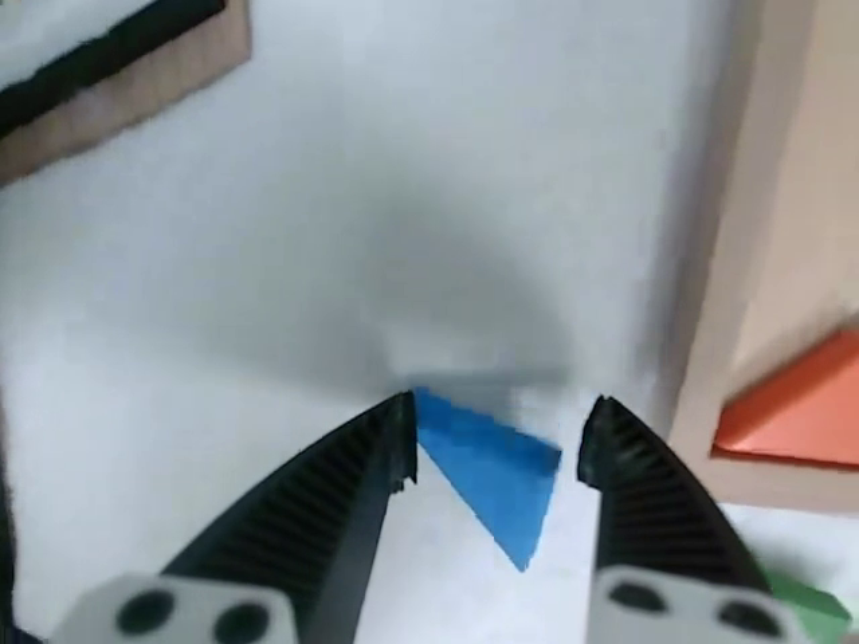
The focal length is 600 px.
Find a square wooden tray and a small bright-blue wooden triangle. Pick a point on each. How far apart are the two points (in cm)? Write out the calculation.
Square wooden tray: at (759, 201), depth ≈ 11.7 cm
Small bright-blue wooden triangle: at (490, 463), depth ≈ 11.9 cm
Offset in the image plane ≈ 7.2 cm
Depth offset = 11.9 - 11.7 = 0.2 cm
Distance = √(offset in the image plane² + depth offset²) = √(7.2² + 0.2²) = 7.2 cm
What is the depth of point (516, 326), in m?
0.122
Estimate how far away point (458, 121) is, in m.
0.110
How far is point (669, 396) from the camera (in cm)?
12.6
